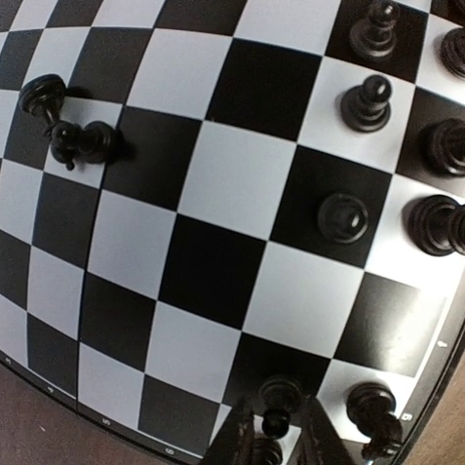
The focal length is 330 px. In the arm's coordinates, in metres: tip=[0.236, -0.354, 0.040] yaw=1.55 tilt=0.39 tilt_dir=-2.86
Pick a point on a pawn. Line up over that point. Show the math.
Pawn: pixel (373, 36)
Going straight down, the gripper lands at: (278, 411)
Offset right in the picture ≈ 0.029 m
Offset up in the picture ≈ 0.116 m
Picture right, in the arm's axes = (cos(yaw), sin(yaw)) = (cos(1.55), sin(1.55)) = (0.021, 1.000)
Picture up, in the arm's axes = (-sin(yaw), cos(yaw)) = (-1.000, 0.021)
Move = offset right * picture right + offset up * picture up = 0.029 * (0.021, 1.000) + 0.116 * (-1.000, 0.021) = (-0.115, 0.031) m
New position = tip + move = (0.236, -0.354) + (-0.115, 0.031) = (0.121, -0.323) m
Distance to move = sqrt((-0.115)^2 + 0.031^2) = 0.119 m
Lined up already (within 0.02 m)? 0.119 >= 0.02, so no
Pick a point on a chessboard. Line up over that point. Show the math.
Chessboard: pixel (156, 280)
Going straight down, the gripper lands at: (278, 411)
Offset right in the picture ≈ -0.044 m
Offset up in the picture ≈ 0.038 m
Picture right, in the arm's axes = (cos(yaw), sin(yaw)) = (cos(1.55), sin(1.55)) = (0.021, 1.000)
Picture up, in the arm's axes = (-sin(yaw), cos(yaw)) = (-1.000, 0.021)
Move = offset right * picture right + offset up * picture up = -0.044 * (0.021, 1.000) + 0.038 * (-1.000, 0.021) = (-0.039, -0.043) m
New position = tip + move = (0.236, -0.354) + (-0.039, -0.043) = (0.197, -0.397) m
Distance to move = sqrt((-0.039)^2 + (-0.043)^2) = 0.058 m
Lined up already (within 0.02 m)? 0.058 >= 0.02, so no
